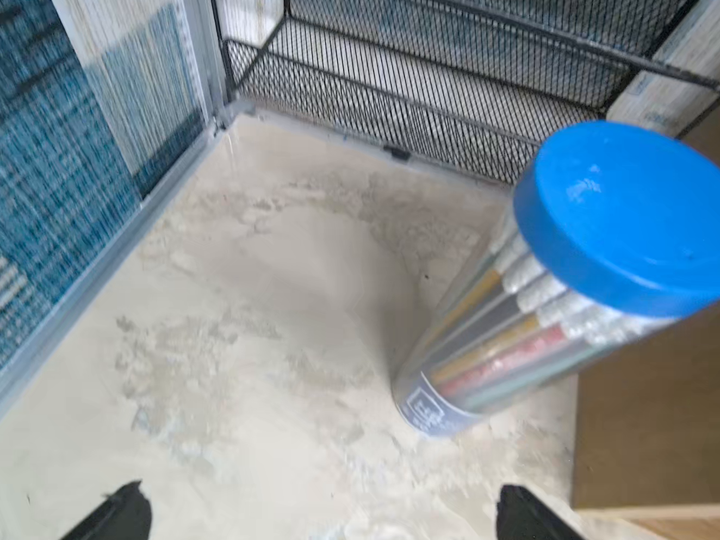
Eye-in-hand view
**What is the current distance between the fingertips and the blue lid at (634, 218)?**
Approximately 12.0 centimetres

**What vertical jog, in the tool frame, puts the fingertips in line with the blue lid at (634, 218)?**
5.8 centimetres up

